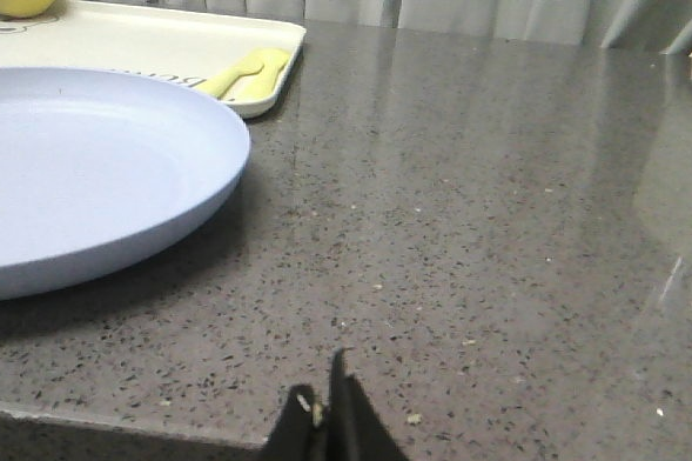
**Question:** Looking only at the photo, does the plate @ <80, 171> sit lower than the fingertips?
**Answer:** No.

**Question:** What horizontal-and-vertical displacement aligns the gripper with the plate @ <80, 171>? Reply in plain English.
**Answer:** The lateral and vertical move bringing the gripper in line with the plate @ <80, 171> is 12.9 centimeters to the left and 1.1 centimeters up.

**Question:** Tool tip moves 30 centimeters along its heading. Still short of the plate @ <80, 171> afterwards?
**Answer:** no

